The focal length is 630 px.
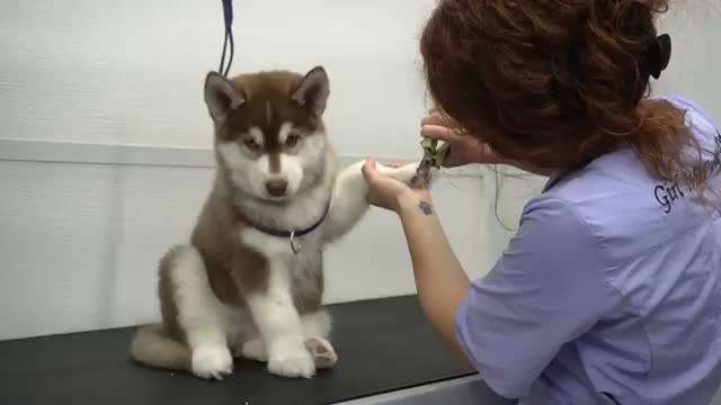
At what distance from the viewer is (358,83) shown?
1578mm

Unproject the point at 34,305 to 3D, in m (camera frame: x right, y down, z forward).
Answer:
(-0.66, 0.21, 1.28)

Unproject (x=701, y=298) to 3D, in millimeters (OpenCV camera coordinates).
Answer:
(368, 104, 682)

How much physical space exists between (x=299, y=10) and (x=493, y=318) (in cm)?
102

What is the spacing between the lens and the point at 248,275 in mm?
940

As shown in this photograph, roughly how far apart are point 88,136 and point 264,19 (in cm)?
46

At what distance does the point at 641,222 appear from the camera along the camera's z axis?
25.0 inches

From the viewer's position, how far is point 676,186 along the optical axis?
2.21 ft

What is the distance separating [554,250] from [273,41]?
1011 millimetres

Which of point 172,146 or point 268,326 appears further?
point 172,146

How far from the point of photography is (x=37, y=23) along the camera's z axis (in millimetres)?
1233

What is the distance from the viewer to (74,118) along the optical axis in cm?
129

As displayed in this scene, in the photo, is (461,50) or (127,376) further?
(127,376)

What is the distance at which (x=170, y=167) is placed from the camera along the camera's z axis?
138cm

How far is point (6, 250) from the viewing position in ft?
4.13

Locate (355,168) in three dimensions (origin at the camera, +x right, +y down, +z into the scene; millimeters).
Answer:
(-8, -58, 1057)

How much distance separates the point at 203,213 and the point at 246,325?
0.68 ft

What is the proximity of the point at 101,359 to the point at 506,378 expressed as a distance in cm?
74

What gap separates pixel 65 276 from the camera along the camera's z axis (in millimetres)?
1307

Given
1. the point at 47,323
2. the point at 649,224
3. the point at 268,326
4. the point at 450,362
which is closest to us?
the point at 649,224

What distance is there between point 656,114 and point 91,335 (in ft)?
3.59

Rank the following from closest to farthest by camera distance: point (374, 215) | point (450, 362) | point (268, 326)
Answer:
point (268, 326), point (450, 362), point (374, 215)
